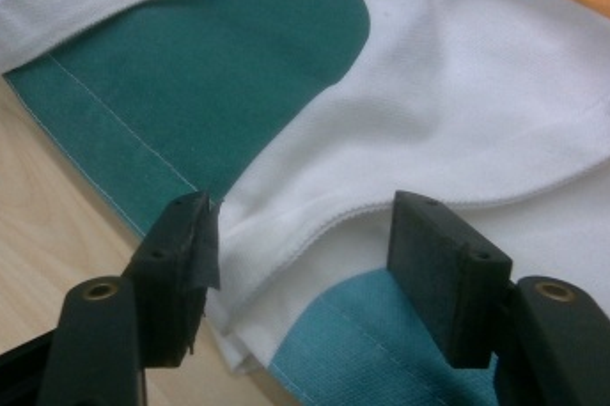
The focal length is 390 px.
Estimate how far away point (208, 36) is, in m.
0.192
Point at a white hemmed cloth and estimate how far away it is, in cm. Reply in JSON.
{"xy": [477, 114], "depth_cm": 15.9}
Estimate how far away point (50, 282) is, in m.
0.152
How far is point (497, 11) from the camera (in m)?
0.179
